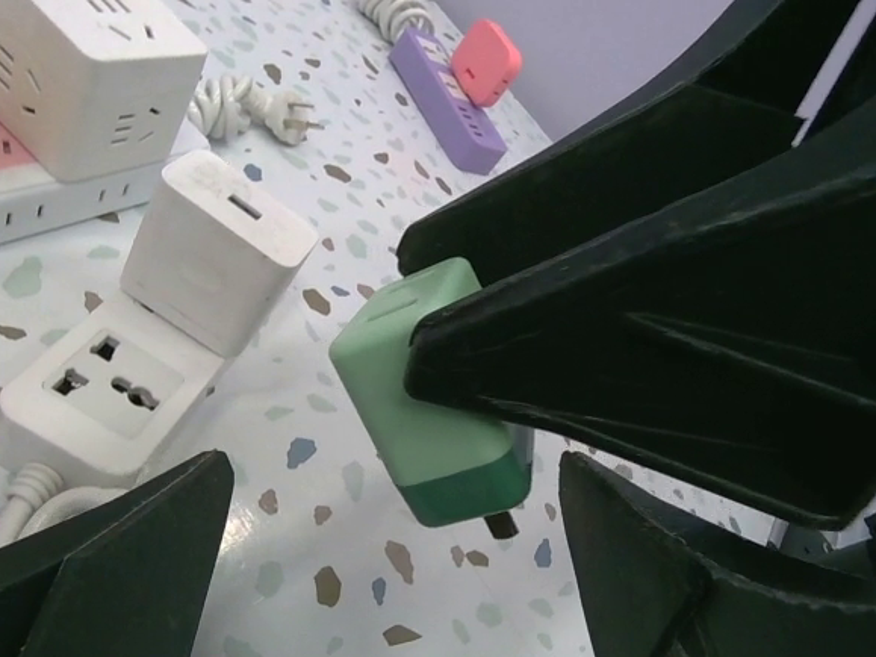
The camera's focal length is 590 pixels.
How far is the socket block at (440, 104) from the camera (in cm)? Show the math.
Real span ≈ 4.1 cm
Endpoints: (423, 116), (461, 91)
Span in pixels = √((461 - 423)² + (116 - 91)²) = 45 px
Depth = focal length × real span / span in pixels = 590 × 4.1 / 45 = 53.8 cm
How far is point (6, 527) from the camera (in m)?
0.175
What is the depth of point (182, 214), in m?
0.197
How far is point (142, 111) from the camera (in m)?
0.238
